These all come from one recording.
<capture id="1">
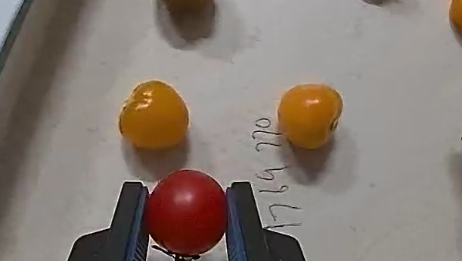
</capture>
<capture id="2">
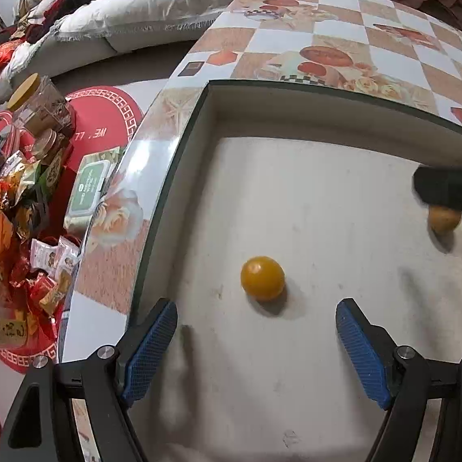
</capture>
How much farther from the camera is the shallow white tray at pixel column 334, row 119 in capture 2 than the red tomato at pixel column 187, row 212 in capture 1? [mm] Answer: 46mm
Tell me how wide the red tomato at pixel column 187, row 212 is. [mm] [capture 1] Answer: 22mm
